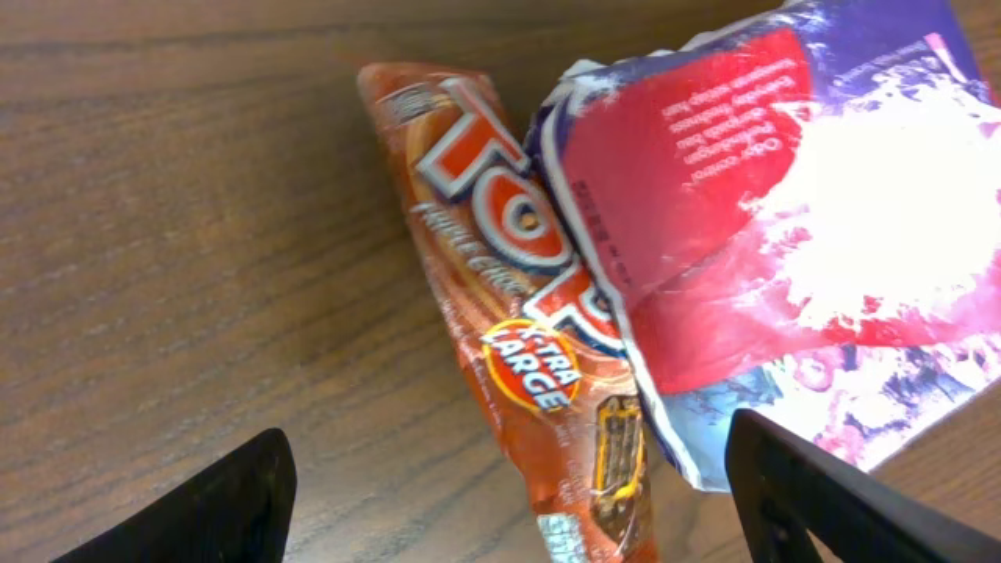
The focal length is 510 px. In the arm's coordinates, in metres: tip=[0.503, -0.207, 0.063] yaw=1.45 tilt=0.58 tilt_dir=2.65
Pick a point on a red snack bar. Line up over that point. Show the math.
Red snack bar: pixel (534, 330)
Where the gripper would land: (447, 412)
Offset right in the image ≈ 0.015 m
Offset up in the image ≈ 0.025 m
Image right, in the arm's axes = (cos(yaw), sin(yaw)) = (cos(1.45), sin(1.45)) = (0.121, 0.993)
Image up, in the arm's axes = (-sin(yaw), cos(yaw)) = (-0.993, 0.121)
Move = offset right × image right + offset up × image up = 0.015 × (0.121, 0.993) + 0.025 × (-0.993, 0.121) = (-0.023, 0.018) m
Target = tip + move = (0.503, -0.207) + (-0.023, 0.018) = (0.480, -0.189) m
Distance to move = √((-0.023)² + 0.018²) = 0.029 m
Lined up already (within 0.02 m)? 0.029 ≥ 0.02, so no
